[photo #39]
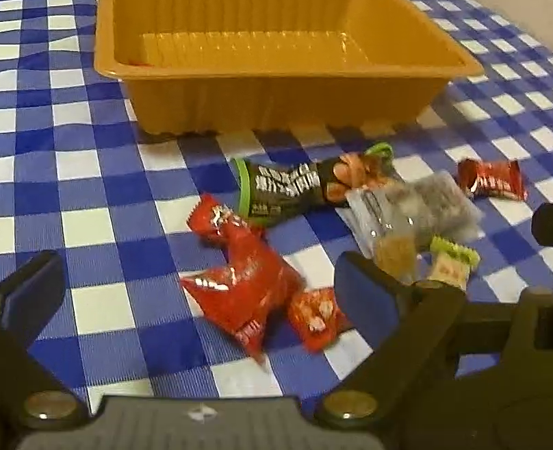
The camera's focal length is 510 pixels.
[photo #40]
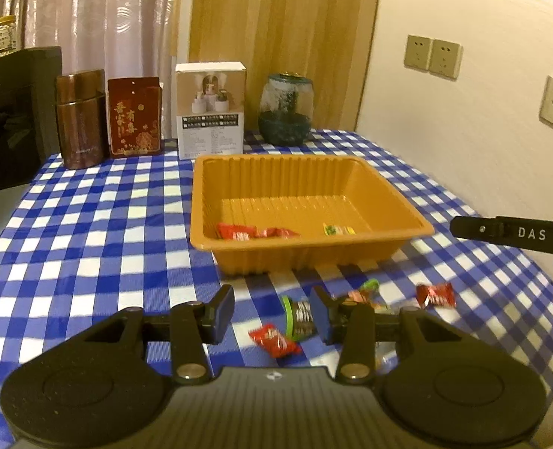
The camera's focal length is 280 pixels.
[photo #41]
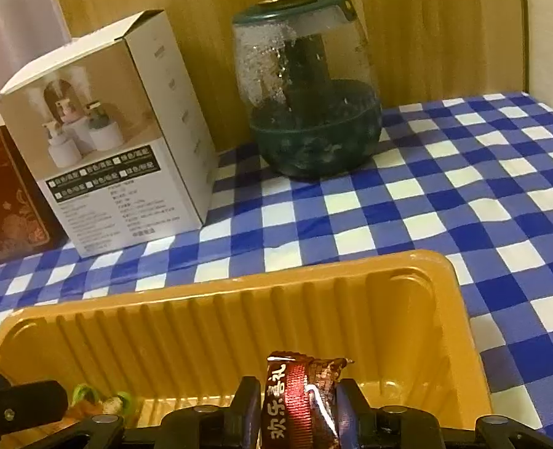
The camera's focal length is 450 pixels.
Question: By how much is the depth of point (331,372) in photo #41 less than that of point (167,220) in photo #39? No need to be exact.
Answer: 15 cm

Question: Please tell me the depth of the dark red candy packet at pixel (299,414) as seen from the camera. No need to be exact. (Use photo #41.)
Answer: 13 cm

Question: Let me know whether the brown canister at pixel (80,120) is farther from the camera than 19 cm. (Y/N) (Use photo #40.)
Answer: Y

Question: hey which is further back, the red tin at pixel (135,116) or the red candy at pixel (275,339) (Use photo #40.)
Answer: The red tin

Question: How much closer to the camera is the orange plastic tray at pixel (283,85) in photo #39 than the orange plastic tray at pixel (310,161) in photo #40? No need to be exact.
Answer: 11 cm

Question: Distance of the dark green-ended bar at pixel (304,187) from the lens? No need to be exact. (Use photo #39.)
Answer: 29 cm

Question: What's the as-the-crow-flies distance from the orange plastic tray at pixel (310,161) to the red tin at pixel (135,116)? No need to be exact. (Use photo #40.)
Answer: 35 cm

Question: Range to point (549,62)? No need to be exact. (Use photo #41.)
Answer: 45 cm

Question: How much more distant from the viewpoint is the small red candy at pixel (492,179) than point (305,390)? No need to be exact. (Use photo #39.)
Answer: 11 cm

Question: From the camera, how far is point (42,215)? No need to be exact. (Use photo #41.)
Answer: 44 cm

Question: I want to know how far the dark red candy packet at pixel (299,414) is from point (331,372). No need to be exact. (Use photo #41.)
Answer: 2 cm

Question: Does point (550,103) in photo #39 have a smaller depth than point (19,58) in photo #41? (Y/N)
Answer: Y

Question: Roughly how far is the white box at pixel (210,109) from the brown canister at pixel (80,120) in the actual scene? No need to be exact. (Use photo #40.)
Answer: 26 cm

